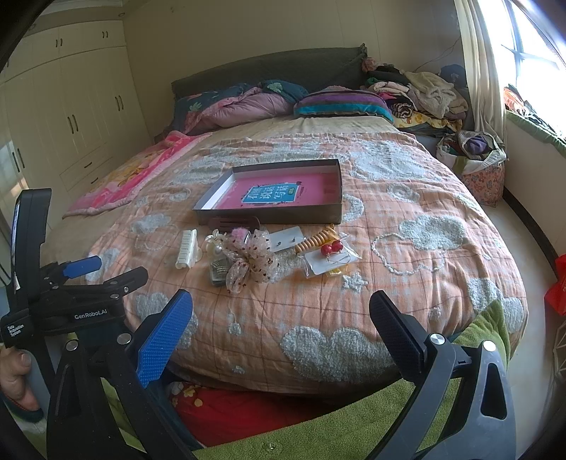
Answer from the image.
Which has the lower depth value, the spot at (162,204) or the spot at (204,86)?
the spot at (162,204)

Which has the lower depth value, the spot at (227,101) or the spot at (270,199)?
the spot at (270,199)

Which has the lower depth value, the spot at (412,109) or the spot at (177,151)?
the spot at (177,151)

